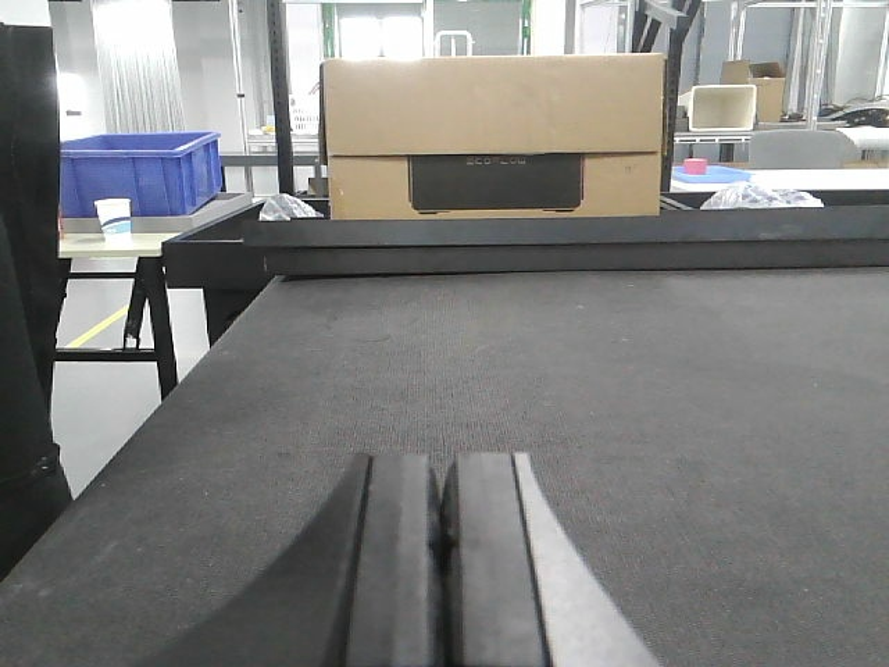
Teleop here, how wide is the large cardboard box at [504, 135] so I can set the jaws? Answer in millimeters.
227 millimeters
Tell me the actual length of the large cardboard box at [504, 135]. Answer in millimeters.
464 millimeters
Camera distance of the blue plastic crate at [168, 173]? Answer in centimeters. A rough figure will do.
153 centimeters
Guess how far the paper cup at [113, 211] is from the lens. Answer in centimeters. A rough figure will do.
145 centimeters
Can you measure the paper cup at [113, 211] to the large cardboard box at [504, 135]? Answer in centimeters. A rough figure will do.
92 centimeters
